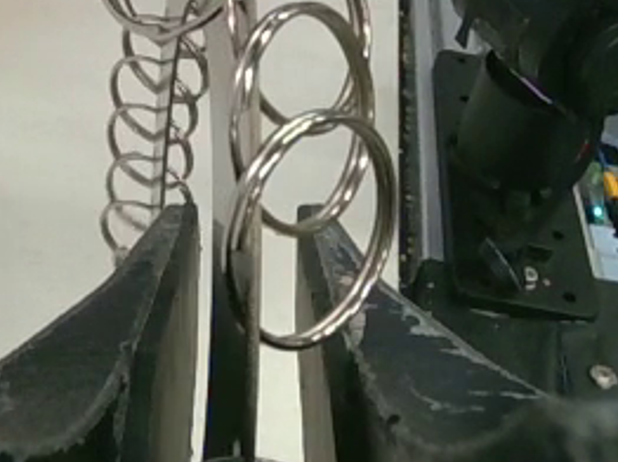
Check: the spot at <439, 196> nearer than 100 cm to camera? (yes/no) Answer: Yes
Checking: how far is the spot at <50, 187> from my camera right now? Answer: Roughly 43.6 cm
In terms of depth, which comes first from the camera: the spot at <319, 251> or the spot at <586, 347>? Answer: The spot at <319, 251>
